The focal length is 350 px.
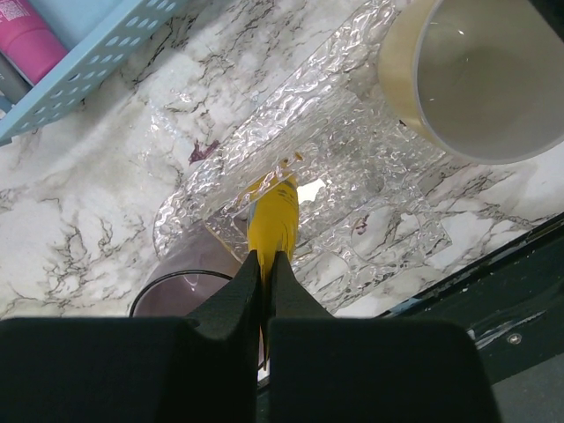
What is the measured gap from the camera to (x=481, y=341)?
32.4 cm

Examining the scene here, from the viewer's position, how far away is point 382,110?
241 millimetres

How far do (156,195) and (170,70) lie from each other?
3.63 inches

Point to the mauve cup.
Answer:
[181, 292]

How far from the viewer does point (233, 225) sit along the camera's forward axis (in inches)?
7.22

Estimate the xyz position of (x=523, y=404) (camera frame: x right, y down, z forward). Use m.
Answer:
(0.249, 0.198, 0.357)

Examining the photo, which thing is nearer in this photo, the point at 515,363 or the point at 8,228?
the point at 8,228

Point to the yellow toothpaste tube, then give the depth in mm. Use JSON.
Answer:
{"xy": [274, 207], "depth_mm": 171}

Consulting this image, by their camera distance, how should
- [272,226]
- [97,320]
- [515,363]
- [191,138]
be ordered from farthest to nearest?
[515,363]
[191,138]
[272,226]
[97,320]

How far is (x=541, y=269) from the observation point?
294 mm

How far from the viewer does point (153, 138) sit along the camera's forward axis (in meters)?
0.250

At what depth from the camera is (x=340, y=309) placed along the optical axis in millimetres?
312

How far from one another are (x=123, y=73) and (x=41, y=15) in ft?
0.183

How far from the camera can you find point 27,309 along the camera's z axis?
31.4 cm

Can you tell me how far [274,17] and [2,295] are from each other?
330 mm

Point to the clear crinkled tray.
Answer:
[352, 168]

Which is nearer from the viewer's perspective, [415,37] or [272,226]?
[415,37]

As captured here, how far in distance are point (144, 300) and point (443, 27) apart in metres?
0.245

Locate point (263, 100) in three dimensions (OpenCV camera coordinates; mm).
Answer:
(-15, -80, 239)

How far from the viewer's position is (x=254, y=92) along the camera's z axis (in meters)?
0.237
